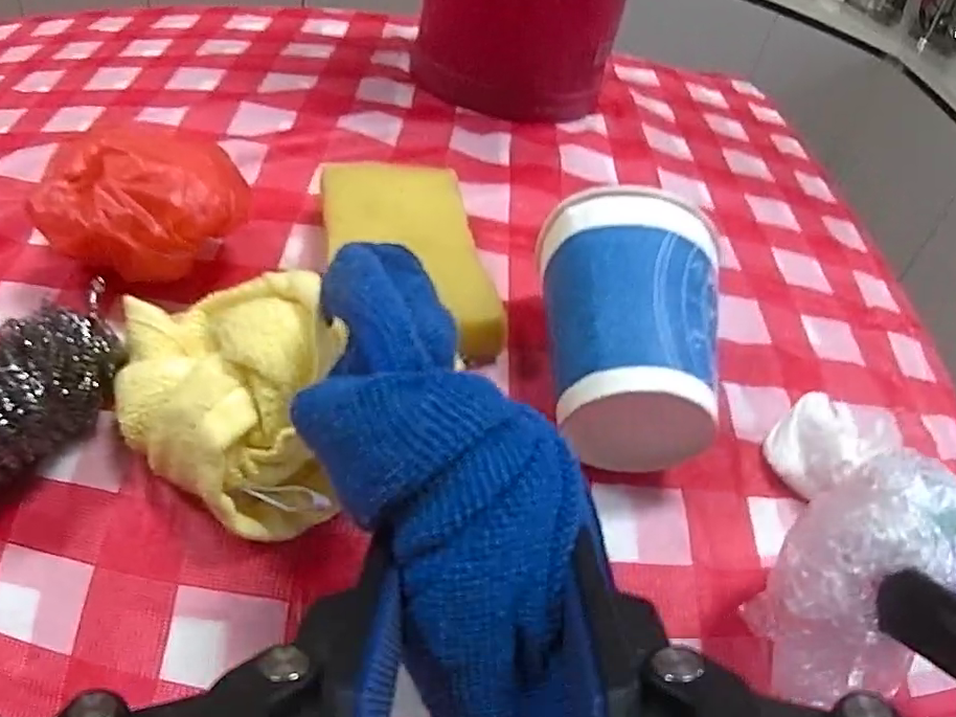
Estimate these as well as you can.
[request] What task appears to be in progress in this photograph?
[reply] Gripping a blue knitted cloth
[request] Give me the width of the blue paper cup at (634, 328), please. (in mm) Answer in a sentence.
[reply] To fit around the blue paper cup at (634, 328), the fingers should spread 57 millimetres.
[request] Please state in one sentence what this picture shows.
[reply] The picture shows a gripper at a table with a red and white checked cloth, on which various household items are spread.
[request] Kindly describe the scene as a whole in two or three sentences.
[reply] A table covered with a red and white checked cloth holds a steel scourer, a crumpled orange-red plastic bag, a yellow cloth, a yellow sponge, a blue and white paper cup and a crinkled clear plastic item. A bundled blue knitted cloth is in the foreground between the dark jaws of a gripper. A dark red container stands at the back, with grey surfaces visible beyond the table.
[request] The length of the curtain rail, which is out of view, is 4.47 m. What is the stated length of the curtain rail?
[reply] The stated length of the curtain rail is 4.47 m.
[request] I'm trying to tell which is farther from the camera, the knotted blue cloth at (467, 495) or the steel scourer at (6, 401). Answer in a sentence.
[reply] Of the knotted blue cloth at (467, 495) and the steel scourer at (6, 401), the more remote from the camera is the steel scourer.
